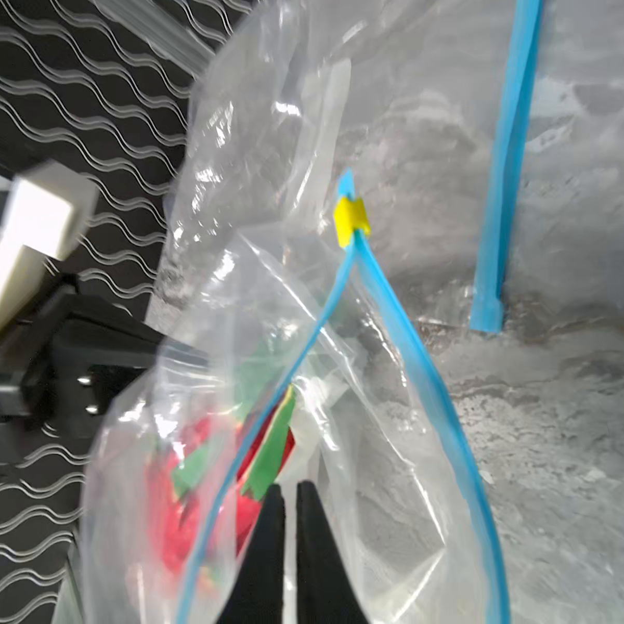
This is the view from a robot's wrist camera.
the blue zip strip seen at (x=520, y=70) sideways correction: Right by 12.5 centimeters
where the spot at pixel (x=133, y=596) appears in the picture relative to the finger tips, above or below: Below
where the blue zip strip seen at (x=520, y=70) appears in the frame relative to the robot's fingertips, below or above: Above
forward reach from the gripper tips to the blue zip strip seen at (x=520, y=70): 16.6 centimeters
